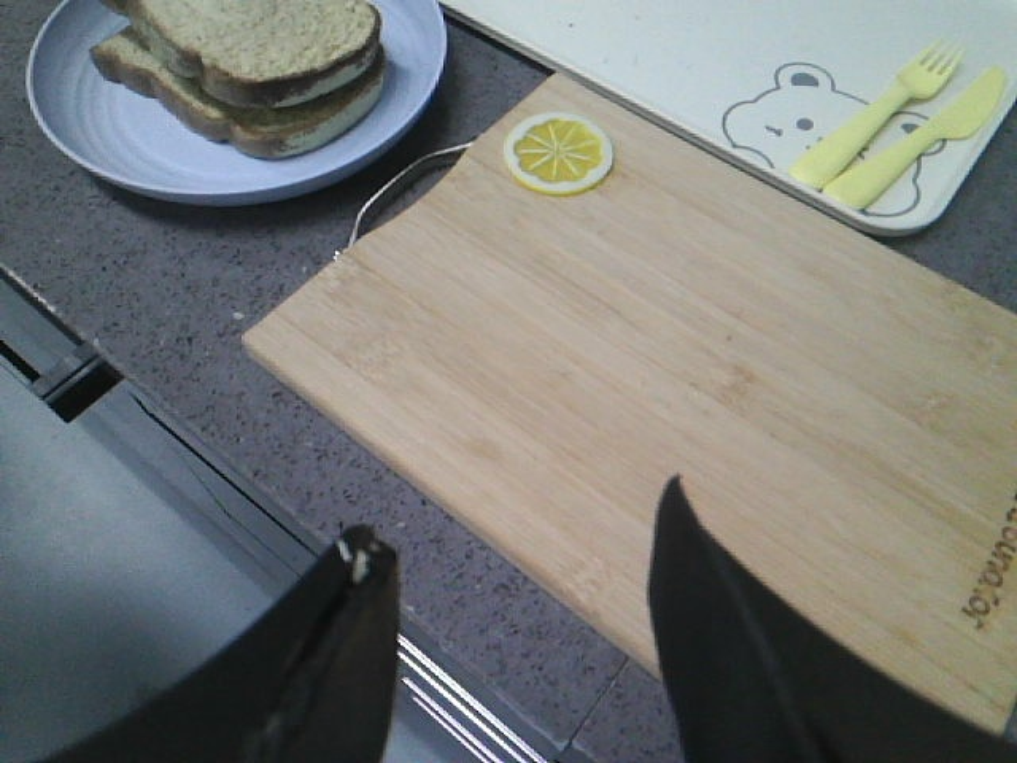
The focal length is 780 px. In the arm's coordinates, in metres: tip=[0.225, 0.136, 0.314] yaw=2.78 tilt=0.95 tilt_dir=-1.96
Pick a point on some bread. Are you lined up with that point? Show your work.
Bread: pixel (274, 54)
Spot straight below the gripper: (509, 753)
Gap right in the image ≈ -0.114 m
Gap up in the image ≈ 0.312 m
Image right, in the arm's axes = (cos(yaw), sin(yaw)) = (cos(2.78), sin(2.78)) = (-0.935, 0.354)
Image up, in the arm's axes = (-sin(yaw), cos(yaw)) = (-0.354, -0.935)
Move = gap right × image right + gap up × image up = -0.114 × (-0.935, 0.354) + 0.312 × (-0.354, -0.935) = (-0.004, -0.332) m
New position = tip + move = (0.225, 0.136) + (-0.004, -0.332) = (0.221, -0.196) m
Length of the move = √((-0.004)² + (-0.332)²) = 0.332 m
Lined up (within 0.02 m)? 0.332 ≥ 0.02, so no
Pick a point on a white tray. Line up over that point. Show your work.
White tray: pixel (704, 67)
Spot straight below the gripper: (509, 753)
Gap right in the image ≈ 0.124 m
Gap up in the image ≈ 0.373 m
Image right, in the arm's axes = (cos(yaw), sin(yaw)) = (cos(2.78), sin(2.78)) = (-0.935, 0.354)
Image up, in the arm's axes = (-sin(yaw), cos(yaw)) = (-0.354, -0.935)
Move = gap right × image right + gap up × image up = 0.124 × (-0.935, 0.354) + 0.373 × (-0.354, -0.935) = (-0.248, -0.305) m
New position = tip + move = (0.225, 0.136) + (-0.248, -0.305) = (-0.023, -0.169) m
Length of the move = √((-0.248)² + (-0.305)²) = 0.393 m
Already lined up (within 0.02 m)? 0.393 ≥ 0.02, so no
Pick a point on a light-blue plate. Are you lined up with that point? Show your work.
Light-blue plate: pixel (115, 131)
Spot straight below the gripper: (509, 753)
Gap right in the image ≈ -0.213 m
Gap up in the image ≈ 0.314 m
Image right, in the arm's axes = (cos(yaw), sin(yaw)) = (cos(2.78), sin(2.78)) = (-0.935, 0.354)
Image up, in the arm's axes = (-sin(yaw), cos(yaw)) = (-0.354, -0.935)
Move = gap right × image right + gap up × image up = -0.213 × (-0.935, 0.354) + 0.314 × (-0.354, -0.935) = (0.088, -0.369) m
New position = tip + move = (0.225, 0.136) + (0.088, -0.369) = (0.313, -0.233) m
Length of the move = √(0.088² + (-0.369)²) = 0.379 m
Lined up (within 0.02 m)? 0.379 ≥ 0.02, so no
